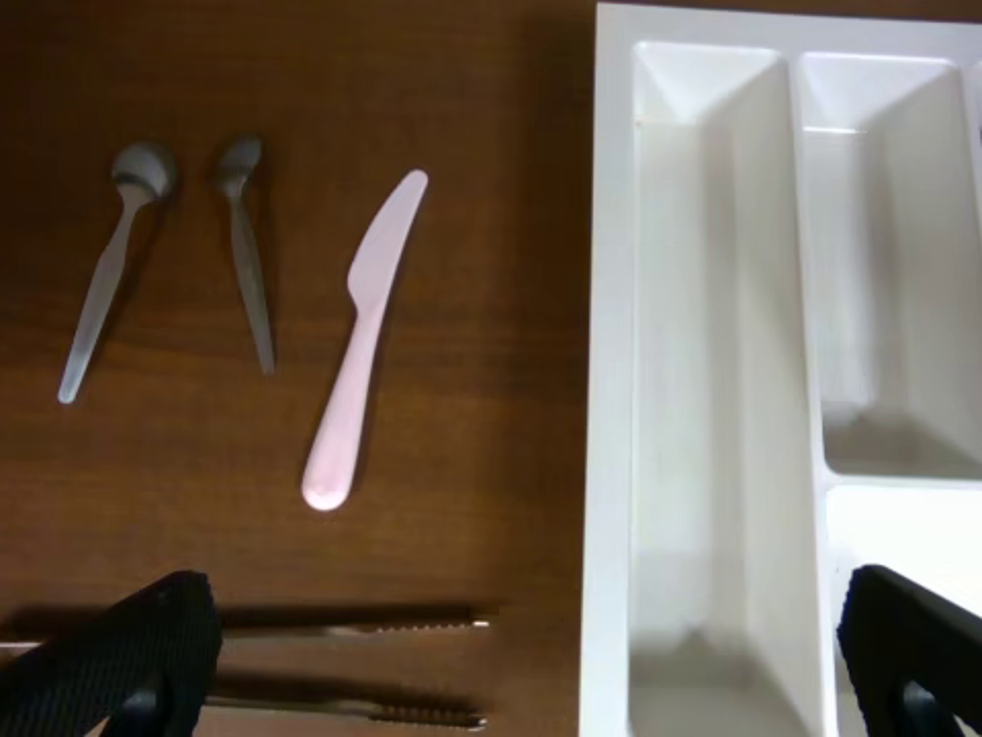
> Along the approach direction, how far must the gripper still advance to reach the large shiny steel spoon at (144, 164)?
27.2 centimetres
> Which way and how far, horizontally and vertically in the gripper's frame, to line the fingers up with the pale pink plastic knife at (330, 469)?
Left 9.1 centimetres; down 10.1 centimetres
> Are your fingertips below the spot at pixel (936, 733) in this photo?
No
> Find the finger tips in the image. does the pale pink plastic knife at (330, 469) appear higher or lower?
Higher
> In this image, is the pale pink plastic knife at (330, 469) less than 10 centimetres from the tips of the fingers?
No
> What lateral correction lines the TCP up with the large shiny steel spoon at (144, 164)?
Left 19.5 centimetres
